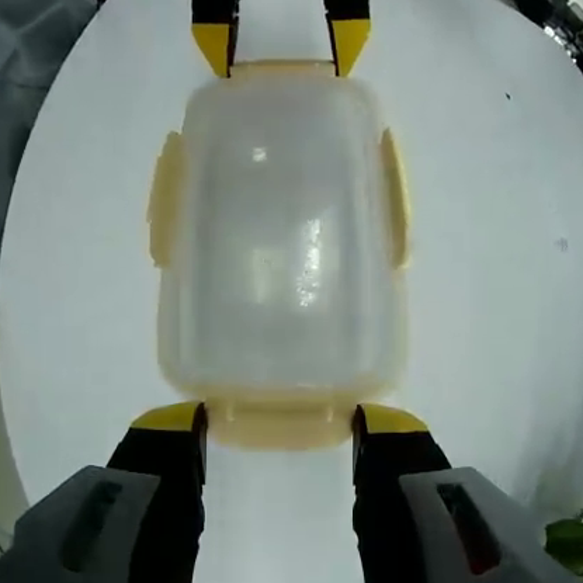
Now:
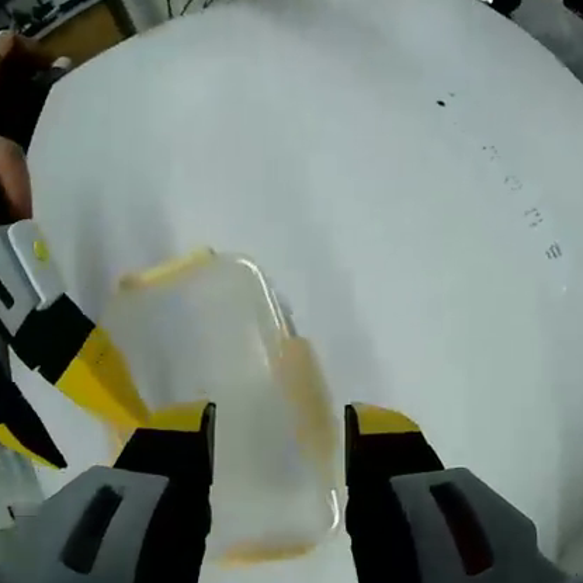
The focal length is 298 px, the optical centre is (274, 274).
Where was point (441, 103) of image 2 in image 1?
[508, 96]
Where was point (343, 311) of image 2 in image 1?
[403, 195]
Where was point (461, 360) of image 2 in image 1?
[482, 281]
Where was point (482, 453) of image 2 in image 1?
[481, 379]
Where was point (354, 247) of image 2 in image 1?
[421, 154]
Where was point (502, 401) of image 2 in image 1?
[504, 337]
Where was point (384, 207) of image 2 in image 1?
[449, 139]
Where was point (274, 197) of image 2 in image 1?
[365, 92]
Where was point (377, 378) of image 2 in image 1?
[418, 262]
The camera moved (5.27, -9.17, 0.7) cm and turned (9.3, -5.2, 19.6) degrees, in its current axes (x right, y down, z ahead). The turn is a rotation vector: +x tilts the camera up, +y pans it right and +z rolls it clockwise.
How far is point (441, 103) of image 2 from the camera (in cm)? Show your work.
Match in image 1: (508, 96)
Lens distortion: too large to triangulate
Depth ≈ 27.3 cm
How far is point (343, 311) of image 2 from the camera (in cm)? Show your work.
Match in image 1: (403, 195)
Lens distortion: too large to triangulate
Depth ≈ 21.5 cm
